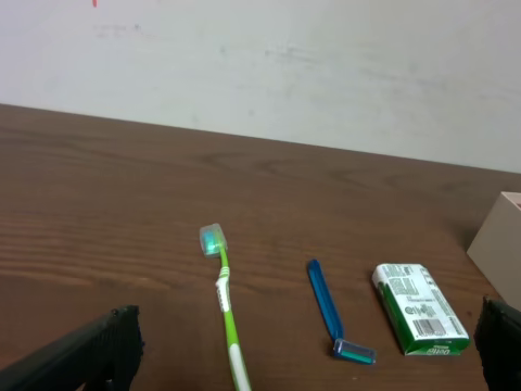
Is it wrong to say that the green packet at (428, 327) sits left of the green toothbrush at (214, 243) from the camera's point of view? yes
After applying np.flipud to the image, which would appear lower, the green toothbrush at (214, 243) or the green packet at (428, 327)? the green toothbrush
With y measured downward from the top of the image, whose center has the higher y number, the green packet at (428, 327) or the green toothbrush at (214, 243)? the green packet
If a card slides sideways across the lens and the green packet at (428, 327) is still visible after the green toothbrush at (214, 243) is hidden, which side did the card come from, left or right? left
